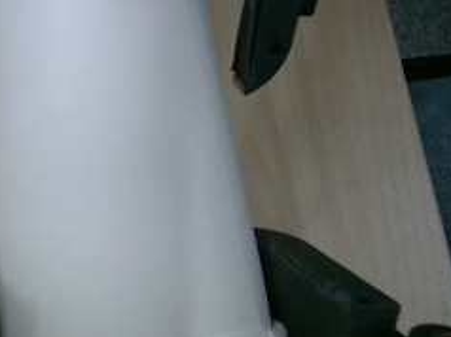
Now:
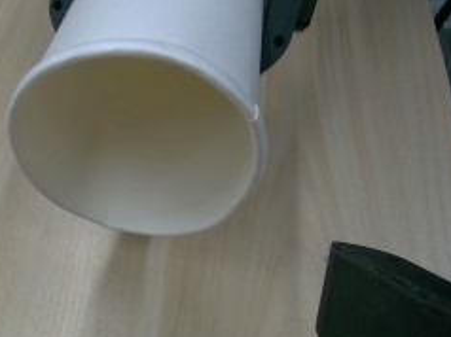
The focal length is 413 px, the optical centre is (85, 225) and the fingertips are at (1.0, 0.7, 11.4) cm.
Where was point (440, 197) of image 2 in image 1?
[393, 177]
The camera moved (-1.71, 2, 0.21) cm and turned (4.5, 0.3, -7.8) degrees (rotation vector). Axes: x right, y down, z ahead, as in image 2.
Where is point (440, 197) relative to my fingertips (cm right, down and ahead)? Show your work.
In image 1: (393, 177)
Lens distortion: small
Without the rotation = (393, 177) rotated by (-4.5, -0.3, 7.8) degrees = (390, 251)
Shift in y = 251 − 197 = 54 px
Pixels from centre = 251 − 225 = 26 px
Depth = (focal length × move down − pixels from centre × move ahead) / shift = (413 × 2 − 26 × 0.21) / 54 = (826 − 5.46) / 54 = 820.54 / 54 = 15.2 cm
Right of the camera = (x − centre x) × depth / focal length = (440 − 85) × 15.2 / 413 = 13.1 cm
Down from the camera = (y − centre y) × depth / focal length = (197 − 225) × 15.2 / 413 = -1.0 cm
From the fingertips = (right, down, depth) − fingertips = (13.1, -1.0, 15.2) − (1.0, 0.7, 11.4) = (12.1, -1.7, 3.8) cm
Is that point where the fingertips would close? no
